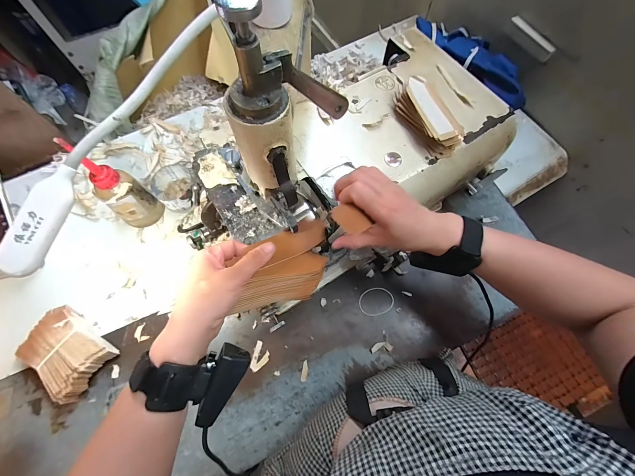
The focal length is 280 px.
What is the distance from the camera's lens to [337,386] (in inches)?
16.26

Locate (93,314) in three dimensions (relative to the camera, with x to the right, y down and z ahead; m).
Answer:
(-0.349, 0.119, 0.433)

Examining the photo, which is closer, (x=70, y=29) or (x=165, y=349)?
(x=165, y=349)

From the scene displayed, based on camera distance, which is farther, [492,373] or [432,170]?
[492,373]

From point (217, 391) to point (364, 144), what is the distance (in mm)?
349

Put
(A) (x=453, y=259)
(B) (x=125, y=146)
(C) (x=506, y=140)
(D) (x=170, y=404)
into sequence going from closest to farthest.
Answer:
(D) (x=170, y=404) → (A) (x=453, y=259) → (C) (x=506, y=140) → (B) (x=125, y=146)

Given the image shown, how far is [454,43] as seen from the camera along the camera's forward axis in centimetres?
57.3

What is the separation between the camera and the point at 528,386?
22.60 inches

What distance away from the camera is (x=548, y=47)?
1.604ft

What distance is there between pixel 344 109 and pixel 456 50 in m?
0.452

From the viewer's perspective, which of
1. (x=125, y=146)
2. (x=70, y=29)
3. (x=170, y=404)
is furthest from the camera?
(x=70, y=29)

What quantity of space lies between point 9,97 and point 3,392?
4.293 ft

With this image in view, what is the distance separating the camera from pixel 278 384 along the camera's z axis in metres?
0.411

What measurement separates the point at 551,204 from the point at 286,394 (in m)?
0.660

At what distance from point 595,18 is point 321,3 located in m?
0.761

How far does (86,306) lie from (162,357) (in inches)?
12.40

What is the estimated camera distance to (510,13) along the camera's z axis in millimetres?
512

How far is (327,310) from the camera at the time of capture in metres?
0.450

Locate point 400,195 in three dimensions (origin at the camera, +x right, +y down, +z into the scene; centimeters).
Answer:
(9.2, -4.7, 30.7)

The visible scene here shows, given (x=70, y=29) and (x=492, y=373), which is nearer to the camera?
(x=492, y=373)

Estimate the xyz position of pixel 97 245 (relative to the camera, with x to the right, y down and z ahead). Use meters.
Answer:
(-0.371, 0.012, 0.469)

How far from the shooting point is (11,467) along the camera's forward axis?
0.361 metres

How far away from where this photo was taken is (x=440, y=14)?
63.9 cm
